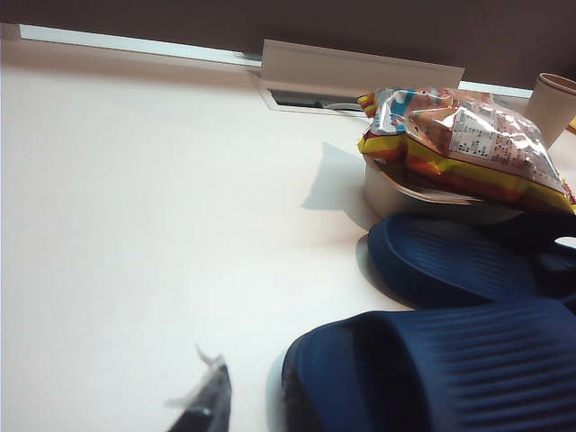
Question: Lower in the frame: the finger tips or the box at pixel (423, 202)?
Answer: The finger tips.

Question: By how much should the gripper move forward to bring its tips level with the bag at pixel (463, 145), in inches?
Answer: 9.6 in.

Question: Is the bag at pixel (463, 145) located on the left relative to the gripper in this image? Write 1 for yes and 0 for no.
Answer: 0

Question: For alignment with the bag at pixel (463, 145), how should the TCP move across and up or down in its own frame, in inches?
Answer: Right 5.5 in, then down 1.1 in.

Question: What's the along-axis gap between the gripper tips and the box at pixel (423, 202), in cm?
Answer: 23.6 cm.

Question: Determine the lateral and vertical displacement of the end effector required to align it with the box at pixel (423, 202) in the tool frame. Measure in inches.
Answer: Right 4.4 in, then down 2.9 in.

